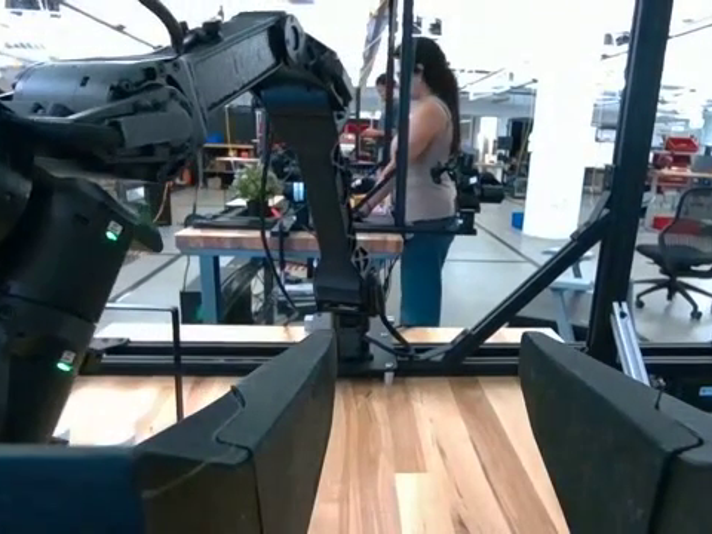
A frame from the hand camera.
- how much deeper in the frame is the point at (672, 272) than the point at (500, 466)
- approximately 2.90 metres
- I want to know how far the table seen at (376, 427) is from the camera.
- approximately 0.54 metres
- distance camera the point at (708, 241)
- approximately 3.29 metres
